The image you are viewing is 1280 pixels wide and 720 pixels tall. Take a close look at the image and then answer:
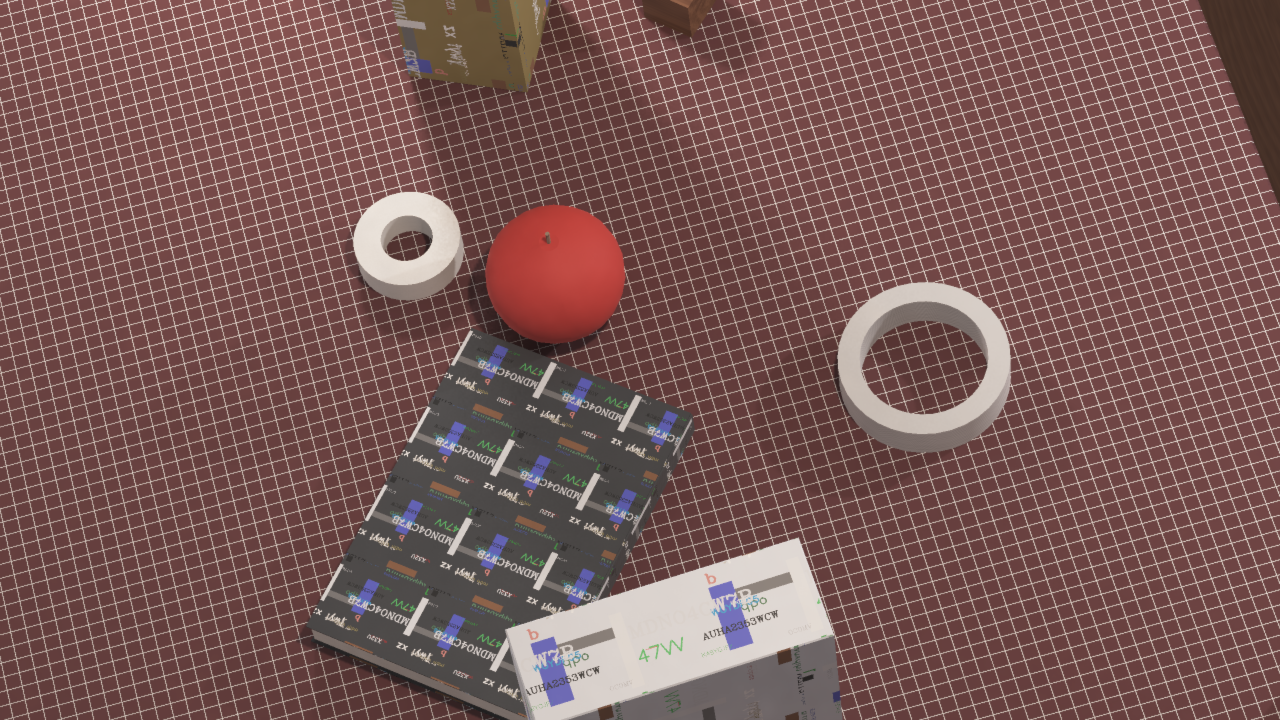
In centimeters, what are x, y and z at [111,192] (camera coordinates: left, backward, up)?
(32.7, -270.3, 10.4)

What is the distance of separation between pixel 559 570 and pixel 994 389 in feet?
0.91

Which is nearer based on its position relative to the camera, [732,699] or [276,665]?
[732,699]

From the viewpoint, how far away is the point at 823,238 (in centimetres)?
264.6

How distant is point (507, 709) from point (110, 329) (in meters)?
0.37

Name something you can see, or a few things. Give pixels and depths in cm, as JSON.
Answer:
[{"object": "book", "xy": [498, 520], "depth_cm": 254.9}]

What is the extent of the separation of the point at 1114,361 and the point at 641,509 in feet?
0.97

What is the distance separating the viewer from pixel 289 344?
2.64m

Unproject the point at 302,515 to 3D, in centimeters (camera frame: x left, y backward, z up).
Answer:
(20.0, -258.5, -9.2)

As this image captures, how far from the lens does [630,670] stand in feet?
7.51

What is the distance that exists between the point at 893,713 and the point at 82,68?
67.8 cm

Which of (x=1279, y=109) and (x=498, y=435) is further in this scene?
(x=1279, y=109)

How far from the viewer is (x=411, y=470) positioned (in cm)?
256.9

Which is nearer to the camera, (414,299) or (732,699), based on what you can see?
(732,699)

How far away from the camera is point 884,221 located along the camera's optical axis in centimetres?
264.8

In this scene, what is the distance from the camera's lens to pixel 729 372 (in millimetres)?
2607

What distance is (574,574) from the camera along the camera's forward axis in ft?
8.29

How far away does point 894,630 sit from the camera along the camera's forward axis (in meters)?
2.52
